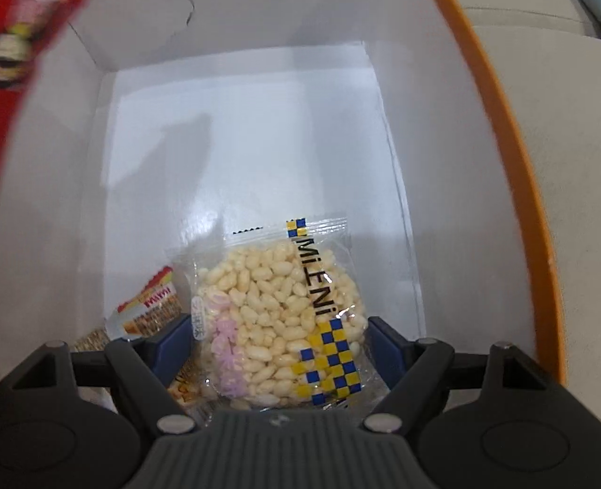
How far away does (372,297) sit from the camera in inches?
7.71

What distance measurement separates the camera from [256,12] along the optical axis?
7.60 inches

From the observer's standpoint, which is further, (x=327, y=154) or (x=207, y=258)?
(x=327, y=154)

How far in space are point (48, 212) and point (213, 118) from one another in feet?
0.397

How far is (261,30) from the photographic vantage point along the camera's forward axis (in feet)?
0.689

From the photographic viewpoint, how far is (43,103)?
0.502 feet

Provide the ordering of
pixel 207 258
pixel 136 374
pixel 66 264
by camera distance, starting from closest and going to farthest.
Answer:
pixel 136 374, pixel 207 258, pixel 66 264

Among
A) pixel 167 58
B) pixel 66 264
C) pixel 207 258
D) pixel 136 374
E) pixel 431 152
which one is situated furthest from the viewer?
pixel 167 58

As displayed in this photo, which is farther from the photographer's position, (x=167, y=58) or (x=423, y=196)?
(x=167, y=58)

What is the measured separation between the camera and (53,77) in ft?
0.522

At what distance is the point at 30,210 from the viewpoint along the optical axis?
0.148 m

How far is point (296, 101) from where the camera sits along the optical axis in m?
0.222

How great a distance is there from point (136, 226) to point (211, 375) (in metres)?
0.125

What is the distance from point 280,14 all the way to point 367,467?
0.240 meters

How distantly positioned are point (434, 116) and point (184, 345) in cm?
14.5

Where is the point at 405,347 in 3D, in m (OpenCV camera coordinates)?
(0.031, 0.030, 0.098)

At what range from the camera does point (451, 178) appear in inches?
5.70

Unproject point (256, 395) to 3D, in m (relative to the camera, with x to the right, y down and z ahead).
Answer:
(-0.014, 0.050, 0.109)

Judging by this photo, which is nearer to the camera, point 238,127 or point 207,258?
point 207,258

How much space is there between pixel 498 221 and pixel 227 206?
147mm

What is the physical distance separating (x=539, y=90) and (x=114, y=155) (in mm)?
344

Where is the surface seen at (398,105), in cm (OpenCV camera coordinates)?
(6.0, -8.4, 19.7)

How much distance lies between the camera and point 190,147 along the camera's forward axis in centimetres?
21.3
